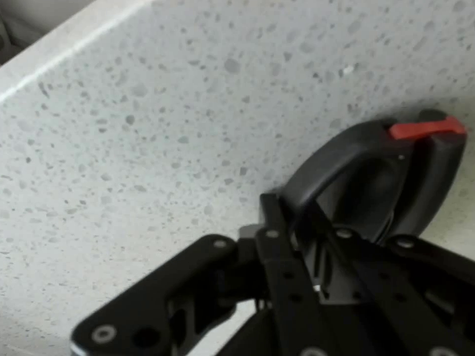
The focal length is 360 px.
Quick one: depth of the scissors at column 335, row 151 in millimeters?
146 mm

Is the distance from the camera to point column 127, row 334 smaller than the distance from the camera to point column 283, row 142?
yes

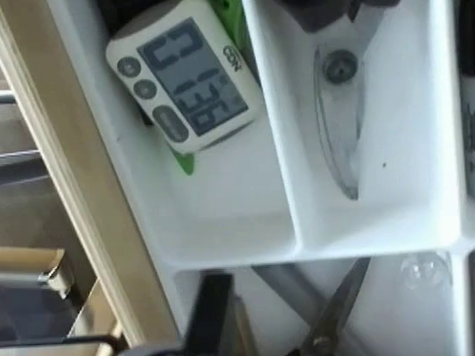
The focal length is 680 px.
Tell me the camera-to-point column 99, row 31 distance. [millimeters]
366 mm

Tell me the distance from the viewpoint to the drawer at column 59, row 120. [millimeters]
349 mm

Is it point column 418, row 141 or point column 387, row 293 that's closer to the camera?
point column 418, row 141

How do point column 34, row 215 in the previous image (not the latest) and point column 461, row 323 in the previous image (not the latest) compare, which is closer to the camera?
point column 461, row 323 in the previous image (not the latest)

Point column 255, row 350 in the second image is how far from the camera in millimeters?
497 mm

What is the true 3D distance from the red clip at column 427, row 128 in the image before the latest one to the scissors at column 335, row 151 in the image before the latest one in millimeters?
34 mm

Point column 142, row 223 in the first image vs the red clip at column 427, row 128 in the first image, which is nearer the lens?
the red clip at column 427, row 128 in the first image

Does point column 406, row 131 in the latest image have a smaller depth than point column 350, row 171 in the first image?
no

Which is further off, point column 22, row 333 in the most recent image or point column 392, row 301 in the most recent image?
point column 22, row 333 in the most recent image

